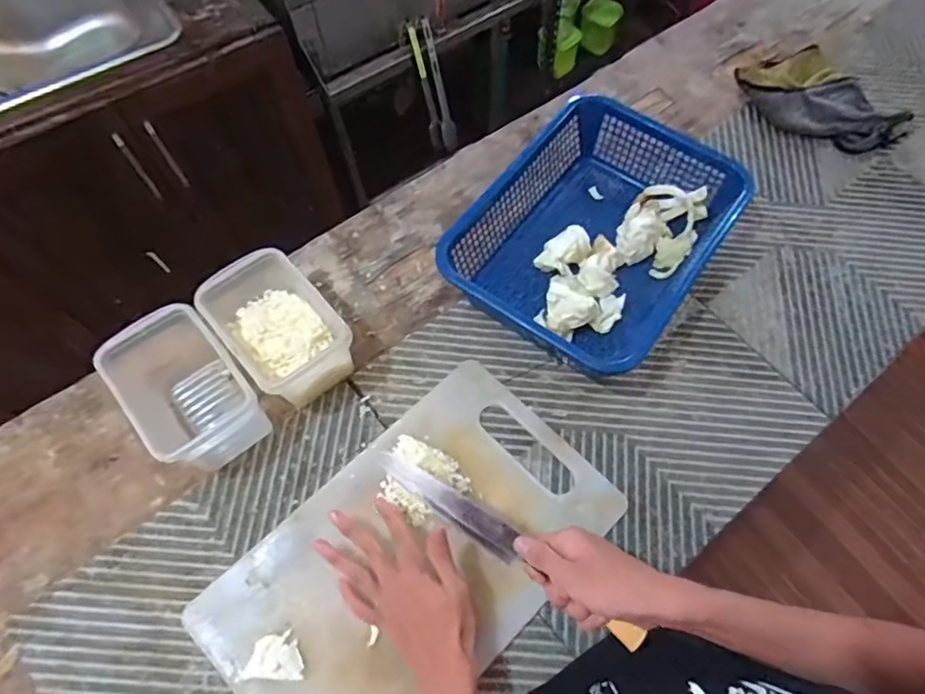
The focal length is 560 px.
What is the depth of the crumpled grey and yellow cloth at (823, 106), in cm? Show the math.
Endpoints: (734, 72), (913, 117)
Real size ≈ 26.6 cm
Apparent size = √((913 − 734)² + (117 − 72)²) = 185 px
Depth = focal length × real size / apparent size = 560 × 26.6 / 185 = 80.5 cm
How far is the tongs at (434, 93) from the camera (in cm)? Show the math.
Endpoints: (416, 20), (448, 152)
Real size ≈ 30.6 cm
Apparent size = √((448 − 416)² + (152 − 20)²) = 136 px
Depth = focal length × real size / apparent size = 560 × 30.6 / 136 = 126.0 cm
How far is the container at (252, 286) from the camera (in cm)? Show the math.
Endpoints: (229, 264), (329, 388)
Real size ≈ 17.8 cm
Apparent size = √((329 − 229)² + (388 − 264)²) = 159 px
Depth = focal length × real size / apparent size = 560 × 17.8 / 159 = 62.7 cm
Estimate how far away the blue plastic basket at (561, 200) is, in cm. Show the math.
Endpoints: (663, 124), (523, 336)
Real size ≈ 30.9 cm
Apparent size = √((663 − 523)² + (336 − 124)²) = 254 px
Depth = focal length × real size / apparent size = 560 × 30.9 / 254 = 68.1 cm
